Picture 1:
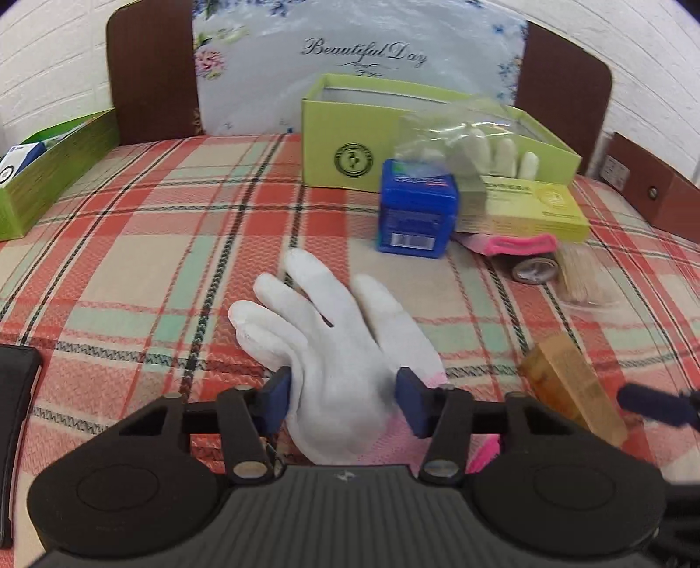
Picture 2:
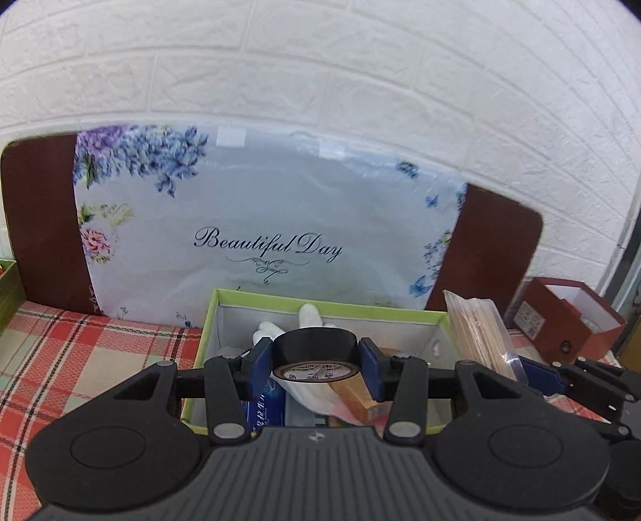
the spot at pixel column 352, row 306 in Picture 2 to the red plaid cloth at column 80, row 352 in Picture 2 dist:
34 cm
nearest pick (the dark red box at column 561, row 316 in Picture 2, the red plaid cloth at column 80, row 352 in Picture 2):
the red plaid cloth
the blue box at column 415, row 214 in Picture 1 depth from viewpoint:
21 cm
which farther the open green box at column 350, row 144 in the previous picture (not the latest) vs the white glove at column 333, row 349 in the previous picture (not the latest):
the open green box
